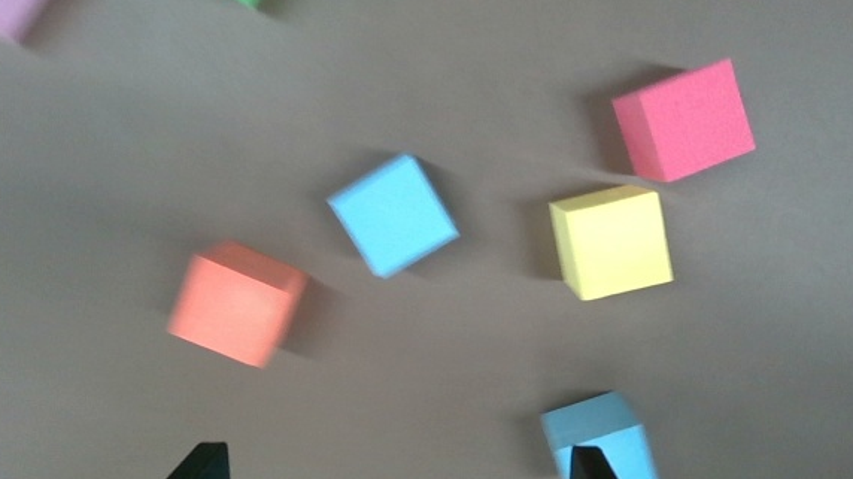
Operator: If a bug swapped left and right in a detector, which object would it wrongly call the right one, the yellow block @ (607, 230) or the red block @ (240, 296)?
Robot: The red block
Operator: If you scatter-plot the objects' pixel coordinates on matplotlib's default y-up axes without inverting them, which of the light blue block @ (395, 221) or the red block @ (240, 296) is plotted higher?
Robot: The red block
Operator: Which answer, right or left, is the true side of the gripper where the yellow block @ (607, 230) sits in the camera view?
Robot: Right
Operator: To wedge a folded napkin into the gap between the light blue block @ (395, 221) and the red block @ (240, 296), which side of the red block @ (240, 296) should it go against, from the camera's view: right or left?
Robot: Right
